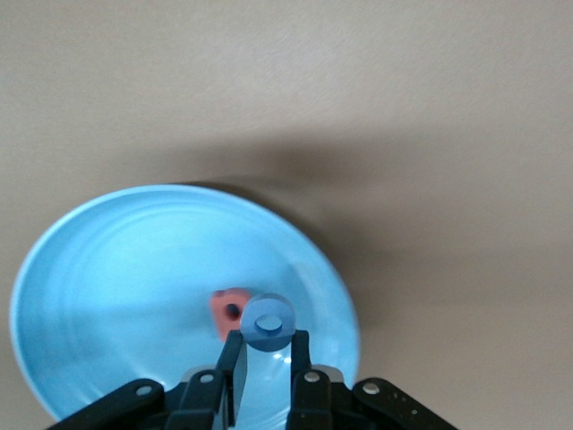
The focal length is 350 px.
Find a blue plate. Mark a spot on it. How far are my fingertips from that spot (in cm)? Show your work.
Where the fingertips would meet: at (267, 350), depth ≈ 16.4 cm
Blue plate: at (116, 284), depth ≈ 21.0 cm
Ahead = object depth - fingertip depth = 21.0 - 16.4 = 4.6 cm
Right of the fingertips ≈ -9.4 cm
Down from the fingertips ≈ -2.2 cm
Straight-line distance = sqrt(ahead^2 + right^2 + down^2) = sqrt(4.6^2 + (-9.4)^2 + (-2.2)^2) = 10.7 cm
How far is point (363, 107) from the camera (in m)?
0.184
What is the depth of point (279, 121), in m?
0.187
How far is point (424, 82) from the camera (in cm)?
18.0
